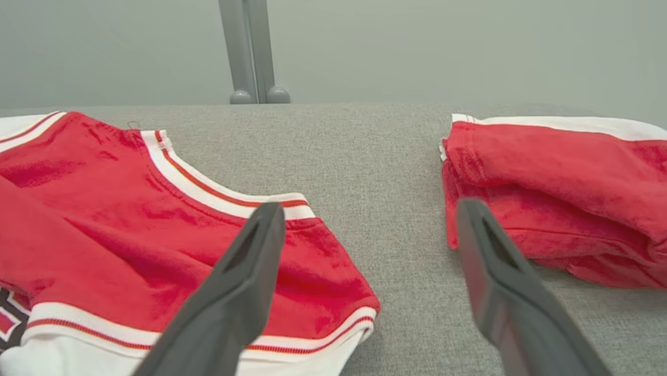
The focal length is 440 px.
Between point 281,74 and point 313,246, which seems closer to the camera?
point 313,246

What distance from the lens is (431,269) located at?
0.815 ft

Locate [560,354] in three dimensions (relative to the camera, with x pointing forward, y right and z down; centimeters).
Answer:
(6.8, 3.6, 2.7)

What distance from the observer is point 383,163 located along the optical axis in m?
0.34

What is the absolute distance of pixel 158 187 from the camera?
28.2 centimetres

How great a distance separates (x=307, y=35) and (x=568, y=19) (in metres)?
0.42

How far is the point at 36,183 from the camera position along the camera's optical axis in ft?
0.93

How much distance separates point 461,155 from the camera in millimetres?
276

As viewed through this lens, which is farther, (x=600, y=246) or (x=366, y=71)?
(x=366, y=71)

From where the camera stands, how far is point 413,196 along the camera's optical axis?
11.86 inches

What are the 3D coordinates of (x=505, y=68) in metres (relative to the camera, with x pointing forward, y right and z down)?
(0.726, 0.294, -0.203)

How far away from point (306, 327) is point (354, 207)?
4.14 inches

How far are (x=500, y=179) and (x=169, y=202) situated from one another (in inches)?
7.82

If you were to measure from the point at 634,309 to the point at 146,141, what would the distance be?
0.32 metres

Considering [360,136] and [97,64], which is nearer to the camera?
[360,136]

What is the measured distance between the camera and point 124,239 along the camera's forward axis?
238 millimetres

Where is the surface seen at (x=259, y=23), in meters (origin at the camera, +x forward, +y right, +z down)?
(0.671, -0.112, -0.253)

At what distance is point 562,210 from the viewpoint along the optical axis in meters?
0.23

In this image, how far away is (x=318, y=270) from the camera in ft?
0.70

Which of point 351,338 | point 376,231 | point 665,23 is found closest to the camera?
point 351,338

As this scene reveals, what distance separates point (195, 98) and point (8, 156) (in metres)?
0.47

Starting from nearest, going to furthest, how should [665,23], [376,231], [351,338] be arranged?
[351,338], [376,231], [665,23]

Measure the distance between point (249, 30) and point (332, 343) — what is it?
1.947 feet
